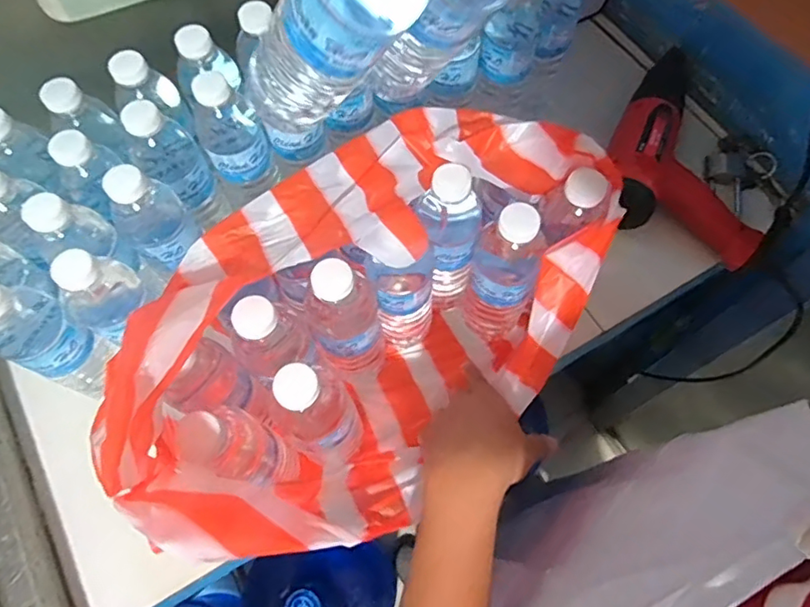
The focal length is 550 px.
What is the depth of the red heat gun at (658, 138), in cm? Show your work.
Opposite edges: (650, 68), (737, 269)
True span ≈ 25.2 cm
Apparent span = √((737 − 650)² + (269 − 68)²) = 219 px
Depth = focal length × true span ÷ apparent span = 550 × 25.2 ÷ 219 = 63.3 cm
